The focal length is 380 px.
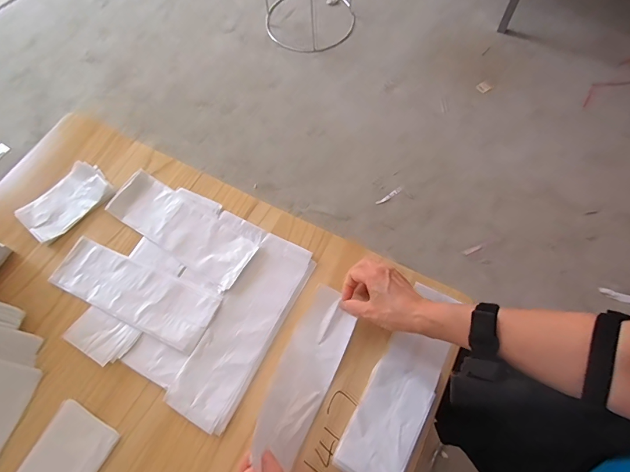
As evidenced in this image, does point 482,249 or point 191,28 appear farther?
point 191,28

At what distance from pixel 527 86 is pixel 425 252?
0.68m

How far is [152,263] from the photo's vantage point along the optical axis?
21.60 inches

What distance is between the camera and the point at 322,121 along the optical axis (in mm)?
1150

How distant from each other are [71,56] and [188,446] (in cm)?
143.2

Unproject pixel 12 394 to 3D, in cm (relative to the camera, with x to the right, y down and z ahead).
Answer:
(-37.9, 19.9, 47.1)

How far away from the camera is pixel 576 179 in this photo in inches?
41.79

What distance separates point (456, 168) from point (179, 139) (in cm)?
89.6

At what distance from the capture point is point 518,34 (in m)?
1.29

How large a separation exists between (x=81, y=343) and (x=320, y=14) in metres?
1.34

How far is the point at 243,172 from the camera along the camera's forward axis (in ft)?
3.89

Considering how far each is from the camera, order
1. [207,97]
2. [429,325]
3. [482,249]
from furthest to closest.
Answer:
[207,97] → [482,249] → [429,325]

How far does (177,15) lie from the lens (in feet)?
4.46

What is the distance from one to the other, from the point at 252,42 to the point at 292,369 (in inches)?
47.94

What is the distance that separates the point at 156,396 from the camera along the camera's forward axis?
47.8 centimetres

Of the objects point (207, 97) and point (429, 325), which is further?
point (207, 97)

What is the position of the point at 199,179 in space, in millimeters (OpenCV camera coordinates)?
(-186, -92, 606)

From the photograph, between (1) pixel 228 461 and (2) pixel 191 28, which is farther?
(2) pixel 191 28

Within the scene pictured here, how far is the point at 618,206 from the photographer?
102.3 centimetres

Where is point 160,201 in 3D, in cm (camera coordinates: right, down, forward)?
(-24.1, -5.4, 58.7)

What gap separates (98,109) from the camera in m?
1.30

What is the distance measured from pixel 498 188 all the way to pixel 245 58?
943mm

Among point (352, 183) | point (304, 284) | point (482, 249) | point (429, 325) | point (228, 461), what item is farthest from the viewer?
point (352, 183)
